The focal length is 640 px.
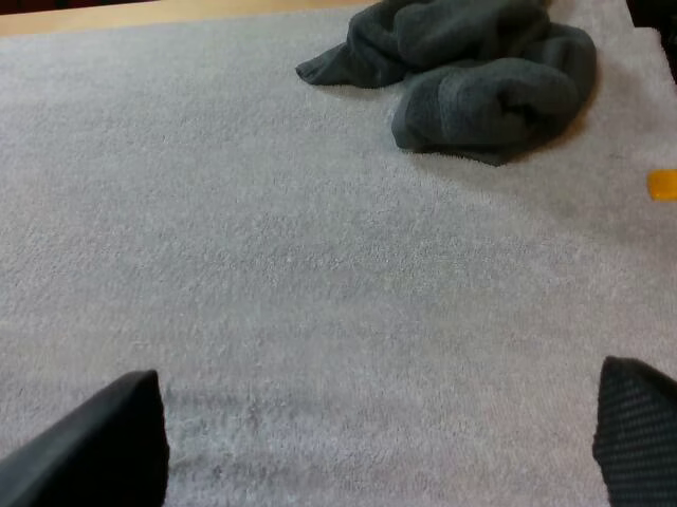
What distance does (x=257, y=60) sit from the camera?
0.629m

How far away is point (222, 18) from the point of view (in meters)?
0.698

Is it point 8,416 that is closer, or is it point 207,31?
point 8,416

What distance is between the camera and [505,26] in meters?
0.507

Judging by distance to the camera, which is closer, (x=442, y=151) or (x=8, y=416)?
(x=8, y=416)

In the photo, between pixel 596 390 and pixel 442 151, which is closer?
pixel 596 390

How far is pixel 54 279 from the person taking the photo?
0.477 meters

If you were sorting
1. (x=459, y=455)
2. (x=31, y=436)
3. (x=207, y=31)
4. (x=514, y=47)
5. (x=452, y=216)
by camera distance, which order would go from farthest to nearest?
(x=207, y=31)
(x=514, y=47)
(x=452, y=216)
(x=31, y=436)
(x=459, y=455)

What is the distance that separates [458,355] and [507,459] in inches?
2.62

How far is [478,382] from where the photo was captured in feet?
1.184

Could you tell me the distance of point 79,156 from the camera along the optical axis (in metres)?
0.573

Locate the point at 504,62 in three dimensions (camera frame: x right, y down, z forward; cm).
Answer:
(11.2, -14.2, 45.9)

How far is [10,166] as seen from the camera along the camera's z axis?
0.581 m

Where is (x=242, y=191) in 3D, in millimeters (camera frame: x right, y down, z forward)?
(-81, -56, 504)

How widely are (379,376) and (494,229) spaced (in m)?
0.134

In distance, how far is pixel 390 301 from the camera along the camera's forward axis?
40.9 cm

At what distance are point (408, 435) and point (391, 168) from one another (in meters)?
0.220

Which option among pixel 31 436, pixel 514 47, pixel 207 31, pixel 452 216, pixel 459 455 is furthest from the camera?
pixel 207 31

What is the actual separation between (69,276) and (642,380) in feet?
1.489

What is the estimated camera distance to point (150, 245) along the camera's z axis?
48.3 centimetres

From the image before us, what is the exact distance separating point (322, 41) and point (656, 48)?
0.299 metres

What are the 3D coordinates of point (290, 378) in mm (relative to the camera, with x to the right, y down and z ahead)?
(-33, 69, 384)

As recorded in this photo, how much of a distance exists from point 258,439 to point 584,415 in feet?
0.577
